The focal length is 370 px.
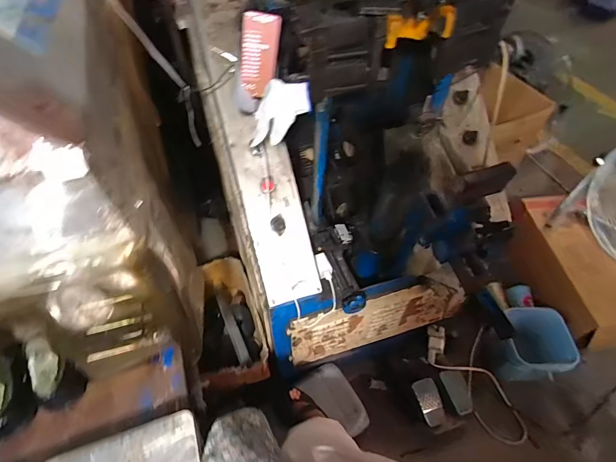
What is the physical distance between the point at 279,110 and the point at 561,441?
58.59 inches

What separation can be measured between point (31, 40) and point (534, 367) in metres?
1.480

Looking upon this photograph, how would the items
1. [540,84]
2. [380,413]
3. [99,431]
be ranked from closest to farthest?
1. [99,431]
2. [380,413]
3. [540,84]

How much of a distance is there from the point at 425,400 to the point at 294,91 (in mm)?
1091

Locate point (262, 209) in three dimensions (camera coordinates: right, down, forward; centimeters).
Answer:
(-10.4, -4.8, 83.0)

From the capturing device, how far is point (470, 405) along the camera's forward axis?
131.8cm

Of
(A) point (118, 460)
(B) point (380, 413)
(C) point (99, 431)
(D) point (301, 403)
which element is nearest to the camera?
(A) point (118, 460)

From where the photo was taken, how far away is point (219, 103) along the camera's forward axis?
827mm

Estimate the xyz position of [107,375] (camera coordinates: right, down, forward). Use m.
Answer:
(-0.372, 0.268, 0.668)

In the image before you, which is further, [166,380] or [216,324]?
[216,324]

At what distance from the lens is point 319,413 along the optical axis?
42.73 inches

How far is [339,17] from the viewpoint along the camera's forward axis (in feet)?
1.958

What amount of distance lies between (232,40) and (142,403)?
753mm

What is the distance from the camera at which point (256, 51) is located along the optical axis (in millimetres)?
727

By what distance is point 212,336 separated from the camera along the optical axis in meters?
1.196

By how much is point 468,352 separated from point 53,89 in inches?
57.92

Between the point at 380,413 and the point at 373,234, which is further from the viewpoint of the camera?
the point at 380,413

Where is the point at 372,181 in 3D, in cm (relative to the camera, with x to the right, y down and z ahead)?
(15.7, -12.2, 93.4)

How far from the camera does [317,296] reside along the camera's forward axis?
866 mm

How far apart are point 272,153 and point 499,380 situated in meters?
1.164

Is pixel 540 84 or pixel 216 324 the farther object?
pixel 540 84

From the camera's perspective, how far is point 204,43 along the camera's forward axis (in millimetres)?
826

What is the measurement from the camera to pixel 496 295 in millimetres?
1552
